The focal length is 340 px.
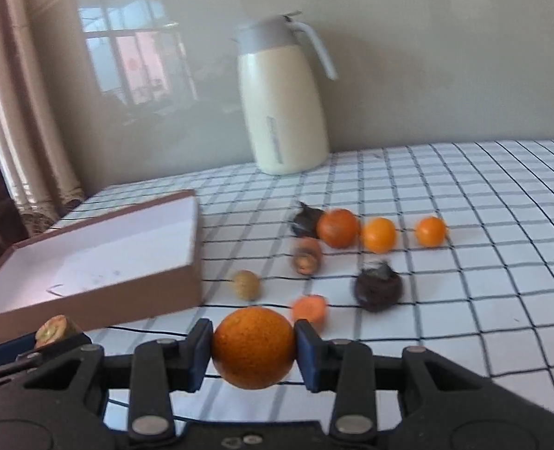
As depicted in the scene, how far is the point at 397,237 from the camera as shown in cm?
32.7

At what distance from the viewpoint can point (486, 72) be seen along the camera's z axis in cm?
52.6

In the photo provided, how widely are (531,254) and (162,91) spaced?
0.720 m

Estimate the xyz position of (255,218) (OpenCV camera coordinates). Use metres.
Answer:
(-0.029, -0.009, 0.464)

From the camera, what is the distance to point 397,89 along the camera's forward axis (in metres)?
0.587

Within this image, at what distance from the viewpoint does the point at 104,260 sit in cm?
43.3

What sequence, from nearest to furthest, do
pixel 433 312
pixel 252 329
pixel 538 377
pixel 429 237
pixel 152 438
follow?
pixel 152 438 → pixel 252 329 → pixel 538 377 → pixel 433 312 → pixel 429 237

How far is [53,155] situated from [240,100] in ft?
1.629

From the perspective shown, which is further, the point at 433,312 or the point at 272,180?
the point at 272,180

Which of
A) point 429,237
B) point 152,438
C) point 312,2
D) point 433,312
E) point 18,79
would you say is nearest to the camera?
point 152,438

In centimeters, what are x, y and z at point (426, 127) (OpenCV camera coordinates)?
(29.0, -19.0, 60.6)

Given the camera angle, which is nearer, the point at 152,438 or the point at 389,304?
the point at 152,438

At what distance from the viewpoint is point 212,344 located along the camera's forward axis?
12.1 cm

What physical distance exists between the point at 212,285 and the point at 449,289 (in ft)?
0.744

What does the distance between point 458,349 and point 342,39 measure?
559mm

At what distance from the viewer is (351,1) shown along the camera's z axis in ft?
1.737

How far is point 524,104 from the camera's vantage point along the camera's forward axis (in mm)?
529

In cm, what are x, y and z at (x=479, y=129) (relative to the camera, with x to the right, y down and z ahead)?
(40.1, -19.3, 58.0)

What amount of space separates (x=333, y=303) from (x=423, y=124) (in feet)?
1.565

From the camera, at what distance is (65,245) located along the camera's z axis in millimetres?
469

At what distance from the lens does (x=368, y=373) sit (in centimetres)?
7.5

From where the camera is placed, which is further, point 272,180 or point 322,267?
point 272,180

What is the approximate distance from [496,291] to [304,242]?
0.602ft
